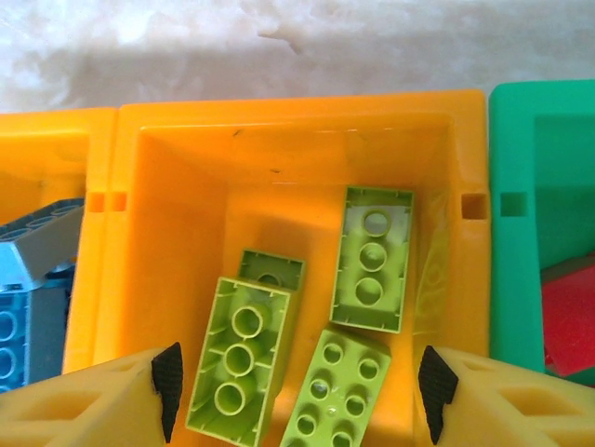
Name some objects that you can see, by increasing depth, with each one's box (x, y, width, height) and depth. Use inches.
green plastic bin: [489, 80, 106, 292]; 4.5 in
red toy brick: [542, 256, 53, 120]; 5.3 in
green toy brick: [186, 278, 113, 169]; 6.1 in
green toy brick: [281, 329, 110, 118]; 6.2 in
blue toy brick: [0, 198, 84, 94]; 6.2 in
blue toy brick: [0, 278, 71, 115]; 6.3 in
green toy brick: [331, 187, 82, 145]; 6.3 in
orange plastic bin: [0, 108, 116, 117]; 6.4 in
orange plastic bin: [65, 91, 425, 356]; 6.4 in
green toy brick: [238, 250, 66, 41]; 7.1 in

